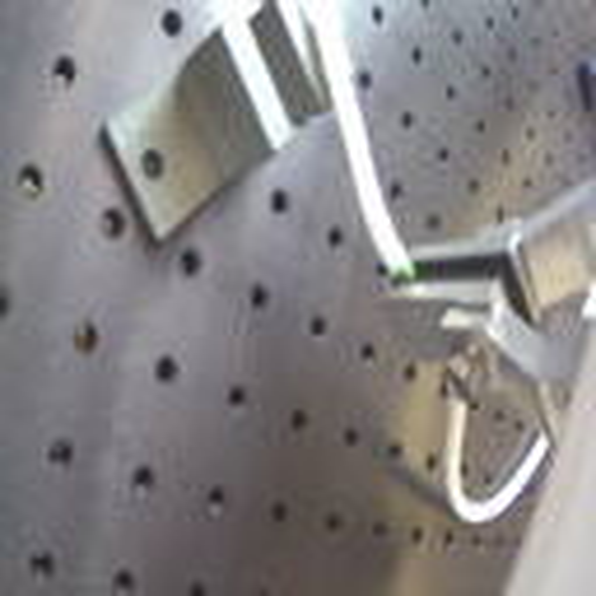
- Report the depth value at the point at (207, 291). Answer in inches. Round it.
- roughly 6 inches
- Tell me how far into the scene the bracket at pixel (221, 109) sits, measured from the camera. Answer in inches. Round it.
- roughly 5 inches
- So how far away from us is the point at (472, 430) in this picture? Answer in inches. Round it.
- roughly 9 inches
